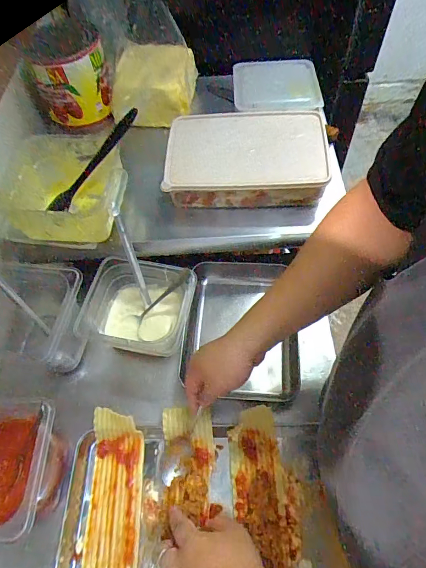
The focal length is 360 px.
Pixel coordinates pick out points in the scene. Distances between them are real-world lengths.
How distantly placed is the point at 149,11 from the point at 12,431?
2.448 feet

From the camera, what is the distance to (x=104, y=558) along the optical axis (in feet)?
1.629

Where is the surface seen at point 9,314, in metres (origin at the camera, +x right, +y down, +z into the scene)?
(-0.329, 0.049, 0.588)

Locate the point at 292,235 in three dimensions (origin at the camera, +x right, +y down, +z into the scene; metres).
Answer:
(0.140, -0.086, 0.639)

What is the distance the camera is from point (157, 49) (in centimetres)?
67.1

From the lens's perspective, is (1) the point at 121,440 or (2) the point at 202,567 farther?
(1) the point at 121,440

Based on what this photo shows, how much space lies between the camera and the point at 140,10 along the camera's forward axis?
65.8 centimetres

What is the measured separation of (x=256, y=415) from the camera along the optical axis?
1.859ft

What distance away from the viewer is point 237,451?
0.554m

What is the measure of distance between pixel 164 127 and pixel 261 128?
223 mm

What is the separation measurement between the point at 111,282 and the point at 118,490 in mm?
334

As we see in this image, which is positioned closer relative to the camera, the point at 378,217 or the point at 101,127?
the point at 378,217

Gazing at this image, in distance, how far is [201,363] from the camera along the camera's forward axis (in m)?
0.471

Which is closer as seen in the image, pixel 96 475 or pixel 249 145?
pixel 96 475

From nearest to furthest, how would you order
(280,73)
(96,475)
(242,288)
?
(96,475) < (242,288) < (280,73)

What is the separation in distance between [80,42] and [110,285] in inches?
19.77

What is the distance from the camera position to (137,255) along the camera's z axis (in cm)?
64.1

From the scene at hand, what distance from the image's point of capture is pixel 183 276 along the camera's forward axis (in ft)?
2.129

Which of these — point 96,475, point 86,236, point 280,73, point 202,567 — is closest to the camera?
point 202,567

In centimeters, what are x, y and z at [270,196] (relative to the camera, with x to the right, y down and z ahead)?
(10.0, -15.2, 63.4)

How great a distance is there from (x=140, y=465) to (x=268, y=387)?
23.8cm

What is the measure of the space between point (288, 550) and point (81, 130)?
823mm

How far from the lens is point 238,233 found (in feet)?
2.092
